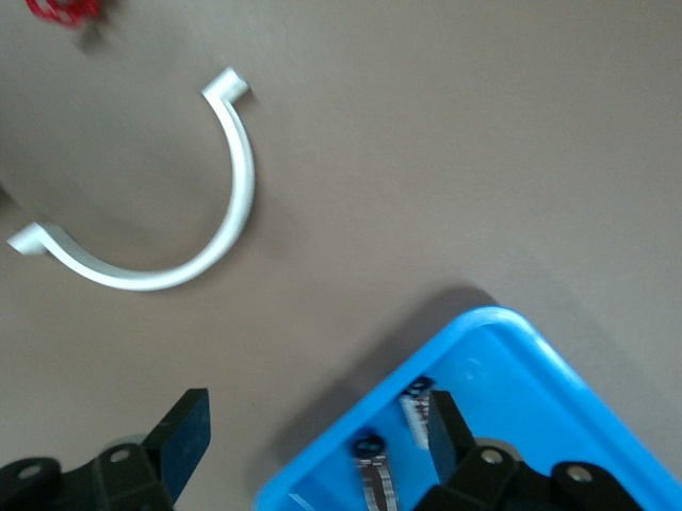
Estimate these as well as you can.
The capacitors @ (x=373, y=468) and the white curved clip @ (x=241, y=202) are 22 cm apart.
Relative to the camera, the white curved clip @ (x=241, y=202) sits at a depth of 28 cm.
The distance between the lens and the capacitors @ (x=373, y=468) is 32 cm.
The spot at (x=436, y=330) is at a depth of 32 cm.
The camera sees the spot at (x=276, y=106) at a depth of 29 cm.
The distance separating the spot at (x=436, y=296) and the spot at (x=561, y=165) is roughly 13 cm.
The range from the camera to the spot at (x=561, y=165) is 30 cm.
